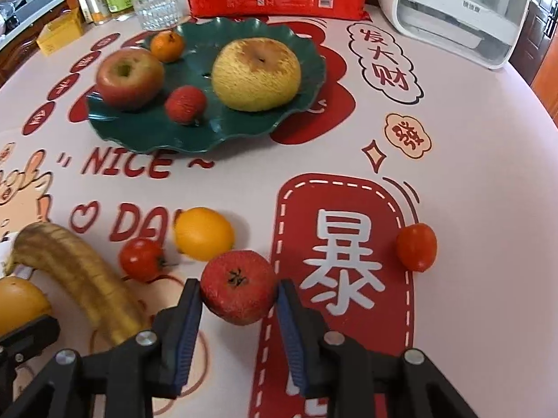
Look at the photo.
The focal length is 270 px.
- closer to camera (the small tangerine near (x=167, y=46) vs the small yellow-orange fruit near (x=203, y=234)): small yellow-orange fruit
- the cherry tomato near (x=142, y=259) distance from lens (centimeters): 15.3
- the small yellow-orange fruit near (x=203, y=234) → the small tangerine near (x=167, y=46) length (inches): 9.3
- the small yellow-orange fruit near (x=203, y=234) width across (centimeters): 3.6
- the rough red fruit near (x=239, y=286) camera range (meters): 0.110
